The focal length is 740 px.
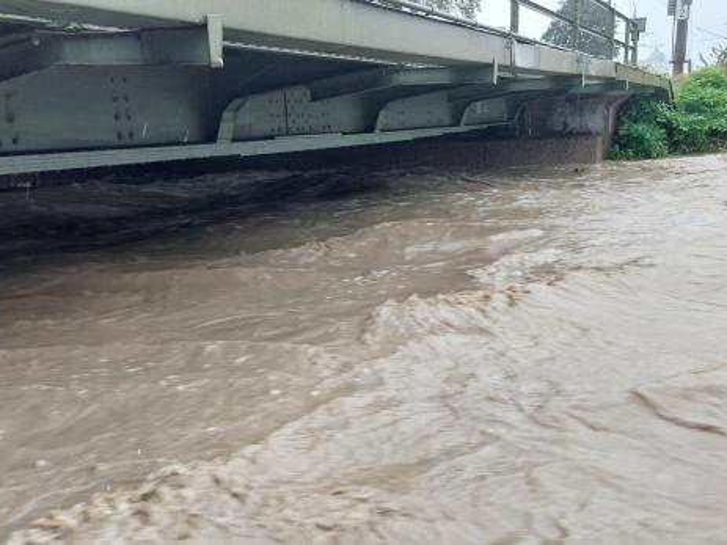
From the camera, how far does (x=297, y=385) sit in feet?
12.2

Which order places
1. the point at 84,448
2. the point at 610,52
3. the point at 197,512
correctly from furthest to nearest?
1. the point at 610,52
2. the point at 84,448
3. the point at 197,512

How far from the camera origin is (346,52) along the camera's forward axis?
21.9ft

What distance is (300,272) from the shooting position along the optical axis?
642 centimetres

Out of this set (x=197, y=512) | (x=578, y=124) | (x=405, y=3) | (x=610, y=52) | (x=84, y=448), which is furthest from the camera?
(x=578, y=124)

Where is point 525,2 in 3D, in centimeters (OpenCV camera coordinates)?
(200, -334, 923)

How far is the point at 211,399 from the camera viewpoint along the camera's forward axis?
11.7 ft

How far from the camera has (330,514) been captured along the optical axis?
8.37 feet

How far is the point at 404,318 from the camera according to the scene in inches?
190

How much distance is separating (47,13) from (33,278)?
2.87m

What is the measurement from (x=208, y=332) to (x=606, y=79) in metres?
11.0

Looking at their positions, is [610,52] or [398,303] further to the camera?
[610,52]

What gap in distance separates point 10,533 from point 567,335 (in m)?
3.20

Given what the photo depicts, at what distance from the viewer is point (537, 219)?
9393mm

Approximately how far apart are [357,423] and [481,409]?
59 cm

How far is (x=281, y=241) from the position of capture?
8.11m

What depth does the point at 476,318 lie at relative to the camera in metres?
4.79

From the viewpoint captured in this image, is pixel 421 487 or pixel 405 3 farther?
pixel 405 3

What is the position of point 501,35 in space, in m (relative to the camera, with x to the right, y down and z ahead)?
(1.70, -2.91, 9.15)

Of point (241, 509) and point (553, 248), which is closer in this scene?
point (241, 509)

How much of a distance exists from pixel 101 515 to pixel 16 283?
4.18 metres

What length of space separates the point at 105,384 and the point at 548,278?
3507 mm

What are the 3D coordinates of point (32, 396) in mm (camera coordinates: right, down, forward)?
(-1627, 609, 3600)
